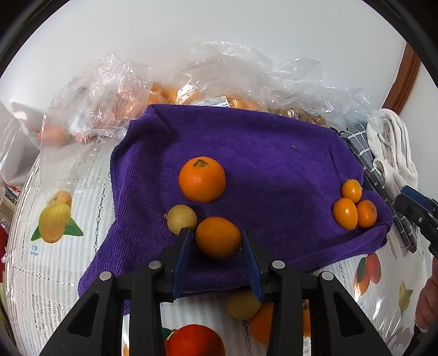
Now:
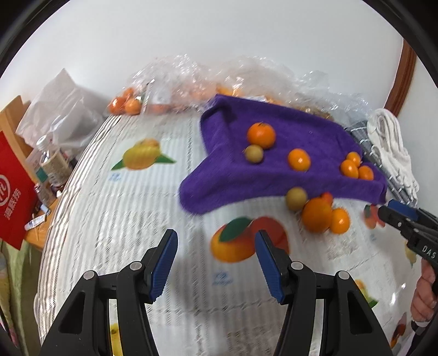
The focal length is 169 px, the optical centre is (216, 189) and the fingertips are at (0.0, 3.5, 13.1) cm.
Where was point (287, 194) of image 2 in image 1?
[228, 300]
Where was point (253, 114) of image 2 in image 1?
[205, 128]
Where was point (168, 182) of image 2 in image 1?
[75, 267]
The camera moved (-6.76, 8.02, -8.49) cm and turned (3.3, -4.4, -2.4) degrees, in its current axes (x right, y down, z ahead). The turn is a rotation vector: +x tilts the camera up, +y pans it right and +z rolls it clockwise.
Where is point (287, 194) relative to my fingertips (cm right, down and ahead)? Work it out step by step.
Match in image 1: (228, 300)
Lens distortion: too large to triangulate
Estimated depth ~ 18.3 cm
Right of the camera ~ 8.2 cm
Down from the camera ~ 0.5 cm
Offset = (right, down, depth) - fingertips = (8.2, 0.5, 18.3) - (0.0, 3.5, 13.1) = (8.2, -3.0, 5.2) cm
Between the fingers? no
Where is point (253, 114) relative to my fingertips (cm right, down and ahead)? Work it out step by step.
Match in image 1: (205, 128)
Lens distortion: too large to triangulate
Estimated depth ~ 30.8 cm
Right of the camera ~ 7.3 cm
Down from the camera ~ -15.1 cm
Offset = (right, down, depth) - fingertips = (7.3, -15.1, 30.8) - (0.0, 3.5, 13.1) = (7.3, -18.6, 17.7) cm
Between the fingers? no
